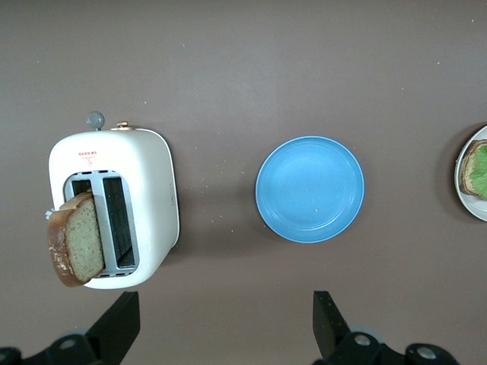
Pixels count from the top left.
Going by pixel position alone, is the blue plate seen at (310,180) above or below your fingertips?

above

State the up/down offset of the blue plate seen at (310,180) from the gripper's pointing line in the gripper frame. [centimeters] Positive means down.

-3.9

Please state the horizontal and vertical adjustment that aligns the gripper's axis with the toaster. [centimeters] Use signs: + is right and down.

(-15.2, -7.3)

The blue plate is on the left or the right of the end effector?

right

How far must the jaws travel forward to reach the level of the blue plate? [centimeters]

39.1

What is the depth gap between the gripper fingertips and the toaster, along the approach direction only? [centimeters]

22.9

